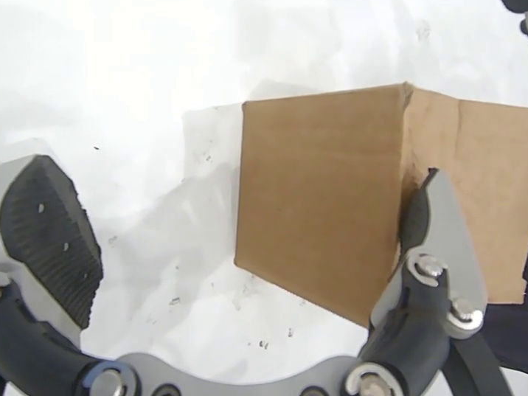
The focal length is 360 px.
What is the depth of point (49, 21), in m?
0.12
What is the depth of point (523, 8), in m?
0.18
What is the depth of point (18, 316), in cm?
6.7
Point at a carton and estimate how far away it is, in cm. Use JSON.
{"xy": [317, 200], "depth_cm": 13.3}
